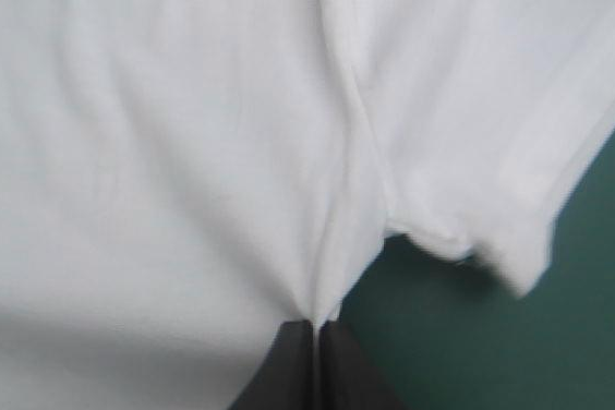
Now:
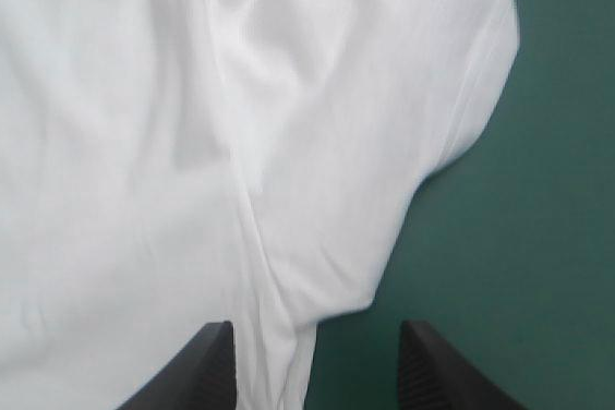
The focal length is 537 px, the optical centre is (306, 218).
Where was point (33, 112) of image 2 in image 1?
out of view
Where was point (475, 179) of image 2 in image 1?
out of view
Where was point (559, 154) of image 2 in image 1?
out of view
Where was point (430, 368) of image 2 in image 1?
on the gripper
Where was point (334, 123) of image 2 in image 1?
out of view
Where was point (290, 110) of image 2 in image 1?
out of view
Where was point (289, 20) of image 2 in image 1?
out of view
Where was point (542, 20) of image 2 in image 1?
out of view
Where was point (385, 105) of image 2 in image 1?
out of view
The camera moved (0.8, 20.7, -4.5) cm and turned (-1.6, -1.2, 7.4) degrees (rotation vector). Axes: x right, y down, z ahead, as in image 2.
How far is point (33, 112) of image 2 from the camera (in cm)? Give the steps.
Match in image 1: out of view, so can't triangulate
Depth by eye ≈ 24.8 cm
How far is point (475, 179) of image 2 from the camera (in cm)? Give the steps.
Match in image 1: out of view, so can't triangulate
Depth by eye ≈ 22.5 cm
